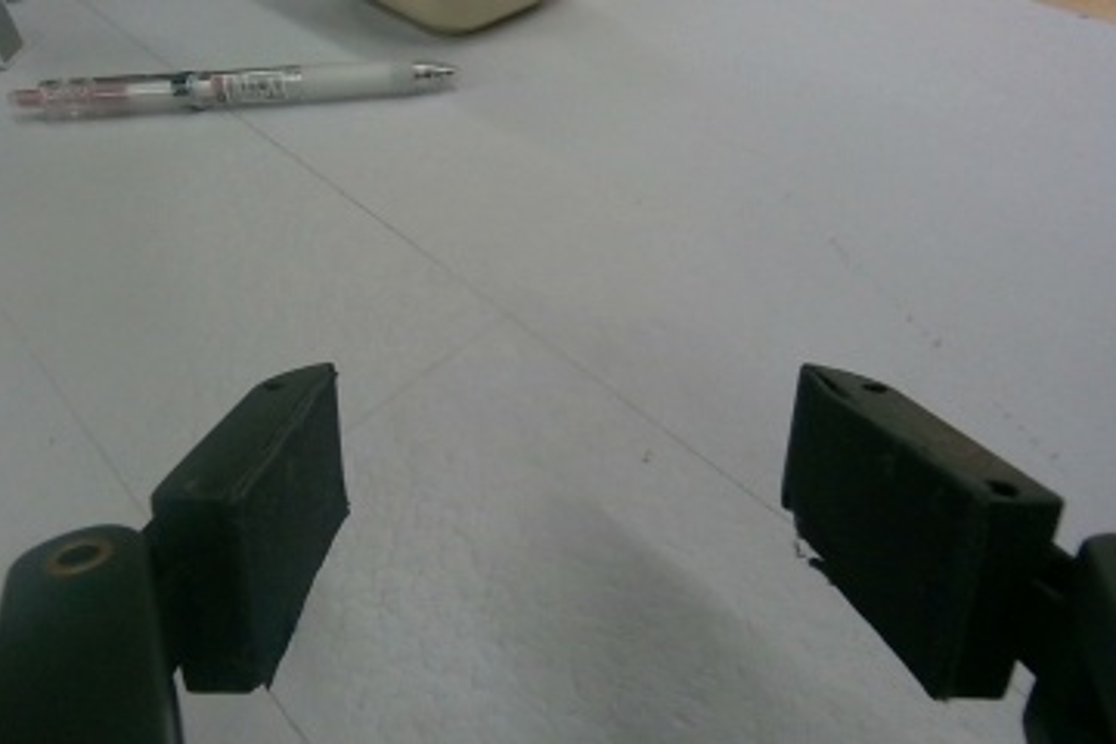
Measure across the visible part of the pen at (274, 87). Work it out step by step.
True size ≈ 15.0 cm
Opposite edges: (10, 101), (453, 78)
Size in pixels = √((453 - 10)² + (101 - 78)²) = 444 px
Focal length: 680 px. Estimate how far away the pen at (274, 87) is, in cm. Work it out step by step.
Distance from the camera = focal length · true size / size in pixels = 680 · 15.0 / 444 = 23.0 cm
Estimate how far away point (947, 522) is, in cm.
6.8
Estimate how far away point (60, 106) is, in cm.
22.5
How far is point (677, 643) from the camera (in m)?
0.123
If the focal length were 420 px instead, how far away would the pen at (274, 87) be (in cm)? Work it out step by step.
Distance from the camera = focal length · true size / size in pixels = 420 · 15.0 / 444 = 14.2 cm
